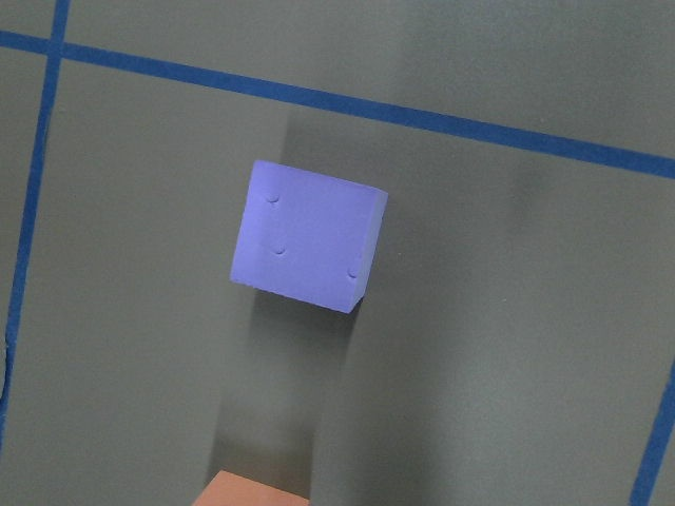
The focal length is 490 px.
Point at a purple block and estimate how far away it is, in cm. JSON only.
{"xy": [310, 224], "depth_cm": 22.7}
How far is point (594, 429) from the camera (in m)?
0.27
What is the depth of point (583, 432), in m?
0.27
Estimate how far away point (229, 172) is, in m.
0.29
